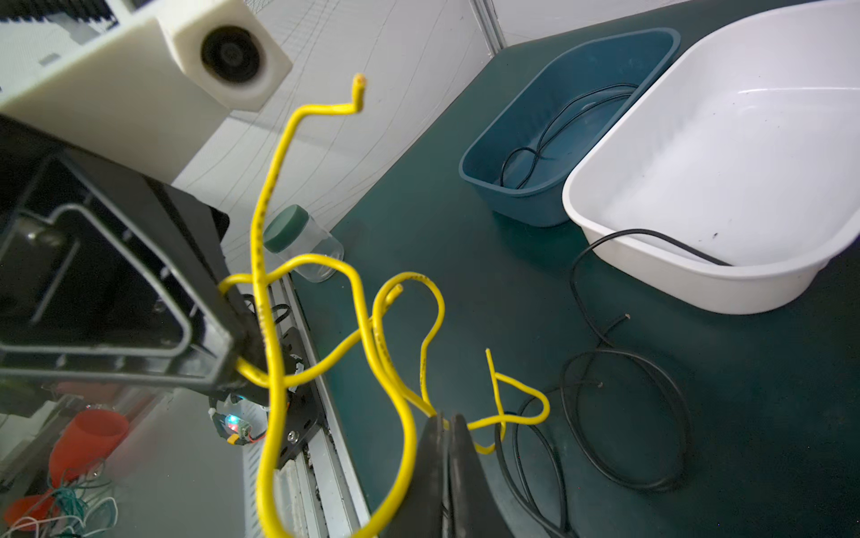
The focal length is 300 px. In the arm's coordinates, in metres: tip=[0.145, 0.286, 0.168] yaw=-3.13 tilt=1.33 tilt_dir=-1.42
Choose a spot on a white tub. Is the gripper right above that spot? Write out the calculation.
White tub: at (727, 163)
Going straight down, the gripper lands at: (568, 516)
Gap right in the image ≈ 0.206 m
Gap up in the image ≈ 0.210 m
Image right, in the arm's axes = (cos(yaw), sin(yaw)) = (cos(-3.13), sin(-3.13)) = (-1.000, -0.012)
Image up, in the arm's axes = (-sin(yaw), cos(yaw)) = (0.012, -1.000)
Move = gap right · image right + gap up · image up = 0.206 · (-1.000, -0.012) + 0.210 · (0.012, -1.000) = (-0.203, -0.212) m
Goal = tip + move = (0.145, 0.286) + (-0.203, -0.212) = (-0.058, 0.074) m
Distance to move = √((-0.203)² + (-0.212)²) = 0.294 m
Lined up (within 0.02 m)? 0.294 ≥ 0.02, so no
